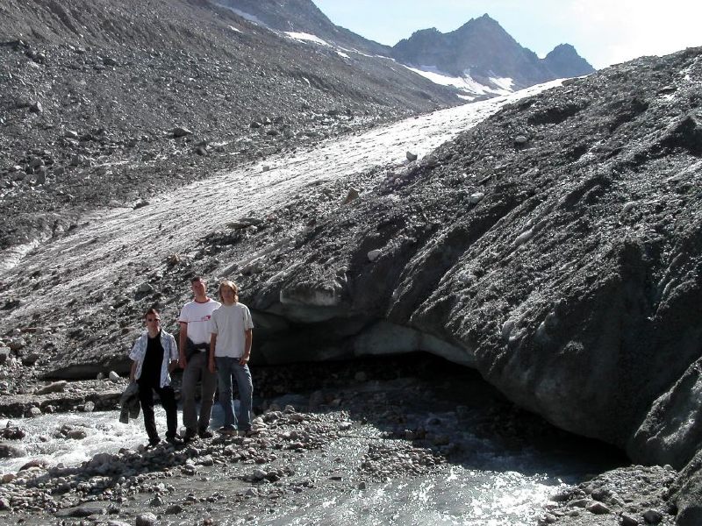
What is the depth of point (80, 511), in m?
6.410
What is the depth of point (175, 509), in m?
6.395
